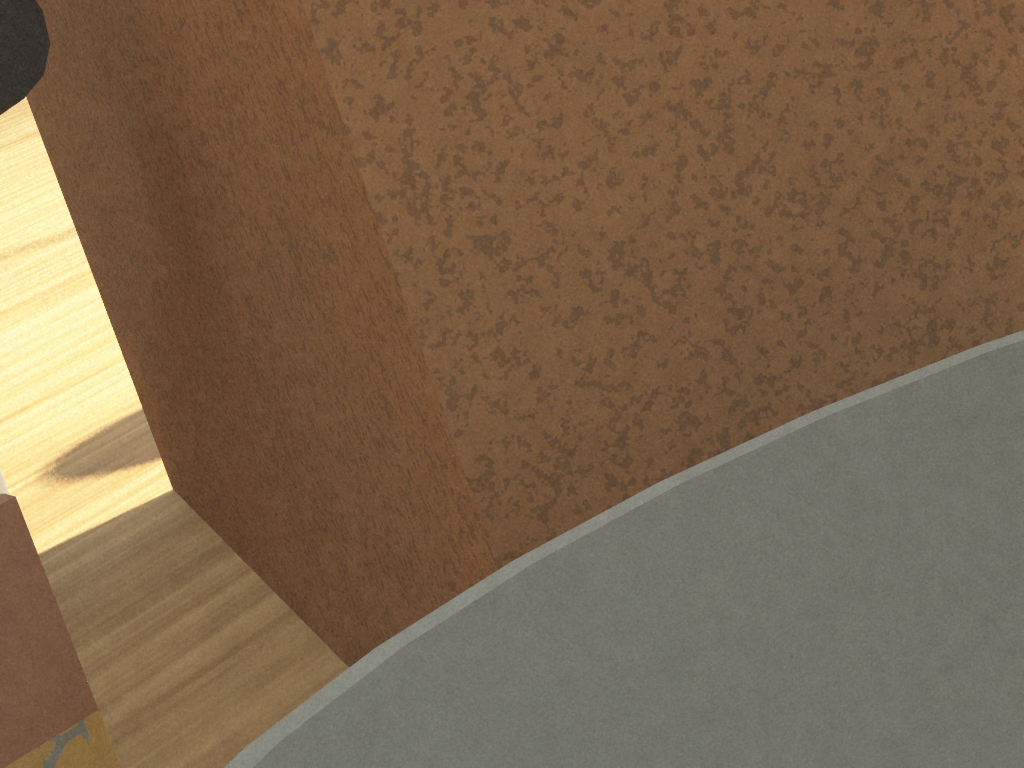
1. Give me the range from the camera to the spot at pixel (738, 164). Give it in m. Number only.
0.287
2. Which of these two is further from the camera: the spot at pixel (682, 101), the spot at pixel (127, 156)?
spot at pixel (127, 156)
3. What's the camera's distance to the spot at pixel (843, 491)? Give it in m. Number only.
0.230
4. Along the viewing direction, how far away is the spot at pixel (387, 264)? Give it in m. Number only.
0.279
